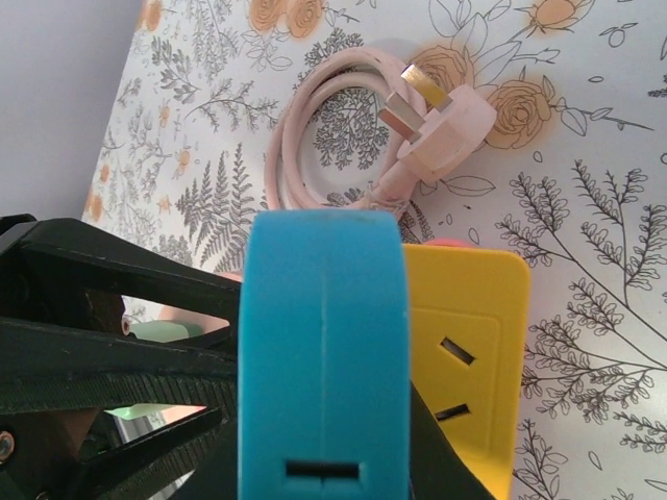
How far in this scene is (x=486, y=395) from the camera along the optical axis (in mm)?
97

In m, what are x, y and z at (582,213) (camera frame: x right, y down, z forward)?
(0.085, -0.013, 0.161)

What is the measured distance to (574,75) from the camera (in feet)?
0.543

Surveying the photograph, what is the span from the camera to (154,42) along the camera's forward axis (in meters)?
0.393

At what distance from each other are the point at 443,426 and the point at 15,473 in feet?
0.318

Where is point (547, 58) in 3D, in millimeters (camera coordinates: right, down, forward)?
(78, -70, 172)

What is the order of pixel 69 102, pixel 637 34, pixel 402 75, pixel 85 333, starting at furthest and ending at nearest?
pixel 69 102 → pixel 402 75 → pixel 637 34 → pixel 85 333

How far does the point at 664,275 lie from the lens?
145 millimetres

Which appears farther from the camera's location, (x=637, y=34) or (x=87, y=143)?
(x=87, y=143)

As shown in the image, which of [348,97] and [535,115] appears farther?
[348,97]

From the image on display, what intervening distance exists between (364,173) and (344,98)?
0.145 ft

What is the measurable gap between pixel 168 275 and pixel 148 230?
11.03 inches

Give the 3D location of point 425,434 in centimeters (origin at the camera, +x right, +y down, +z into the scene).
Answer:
(1.4, 2.8, 6.9)

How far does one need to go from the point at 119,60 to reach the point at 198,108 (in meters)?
0.215

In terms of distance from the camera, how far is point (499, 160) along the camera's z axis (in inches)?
7.12

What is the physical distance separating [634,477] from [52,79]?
1.802 ft

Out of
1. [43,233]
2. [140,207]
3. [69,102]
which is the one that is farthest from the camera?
[69,102]

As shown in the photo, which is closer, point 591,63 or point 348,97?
point 591,63

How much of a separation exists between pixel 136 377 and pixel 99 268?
0.146 feet

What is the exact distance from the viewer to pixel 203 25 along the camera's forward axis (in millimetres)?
337

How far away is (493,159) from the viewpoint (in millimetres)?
183

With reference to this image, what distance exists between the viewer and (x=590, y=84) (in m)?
0.162

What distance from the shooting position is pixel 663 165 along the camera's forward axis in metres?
0.147
